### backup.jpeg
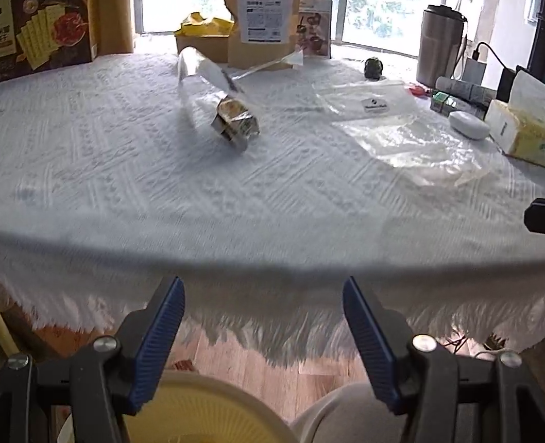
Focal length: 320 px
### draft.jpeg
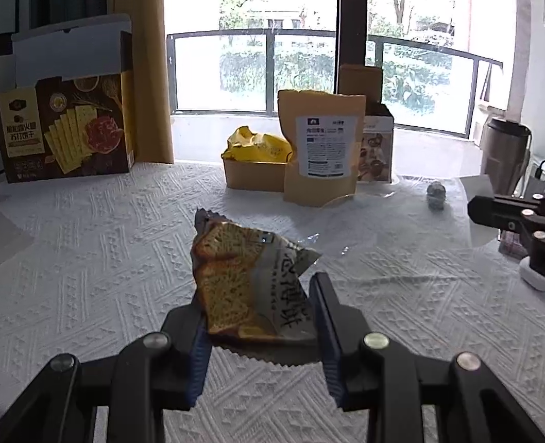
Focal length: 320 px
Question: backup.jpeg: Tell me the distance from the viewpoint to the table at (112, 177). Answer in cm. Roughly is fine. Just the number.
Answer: 25

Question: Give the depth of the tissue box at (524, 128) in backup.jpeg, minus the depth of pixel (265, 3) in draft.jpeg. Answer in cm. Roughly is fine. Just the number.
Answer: -151

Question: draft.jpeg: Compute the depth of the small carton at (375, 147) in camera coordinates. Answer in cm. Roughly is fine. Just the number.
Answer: 54

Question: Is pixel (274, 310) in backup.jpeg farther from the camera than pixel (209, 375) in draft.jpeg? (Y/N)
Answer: N.

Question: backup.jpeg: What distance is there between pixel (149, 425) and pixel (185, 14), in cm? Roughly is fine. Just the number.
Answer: 244

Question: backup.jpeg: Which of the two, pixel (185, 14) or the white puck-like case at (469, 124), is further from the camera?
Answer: pixel (185, 14)

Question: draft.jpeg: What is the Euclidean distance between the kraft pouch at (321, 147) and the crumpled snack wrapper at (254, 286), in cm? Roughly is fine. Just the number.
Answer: 40

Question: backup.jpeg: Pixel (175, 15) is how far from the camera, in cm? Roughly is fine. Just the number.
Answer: 191

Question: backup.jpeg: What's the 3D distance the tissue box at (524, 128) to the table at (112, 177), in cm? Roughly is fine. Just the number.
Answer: 48

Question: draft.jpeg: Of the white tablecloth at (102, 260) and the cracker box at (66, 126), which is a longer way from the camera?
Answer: cracker box

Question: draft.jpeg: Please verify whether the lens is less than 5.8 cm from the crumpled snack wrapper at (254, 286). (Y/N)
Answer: N.

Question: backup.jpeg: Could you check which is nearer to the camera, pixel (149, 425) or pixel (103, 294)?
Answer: pixel (103, 294)

